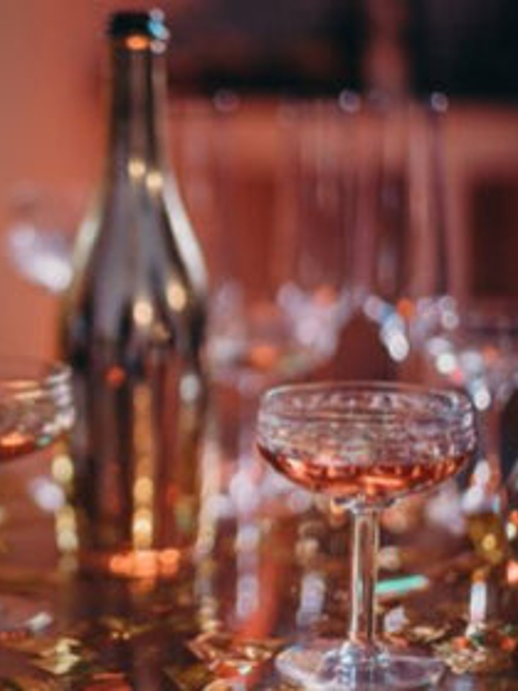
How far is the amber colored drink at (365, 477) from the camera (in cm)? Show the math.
Edges: (259, 452), (472, 457)
Actual size: about 10.0 cm
Size in the image = sqrt((472 - 259)^2 + (457 - 452)^2) = 213 px
Focal length: about 2660 px
Depth = focal length * actual size / size in the image = 2660 * 10.0 / 213 = 124.9 cm
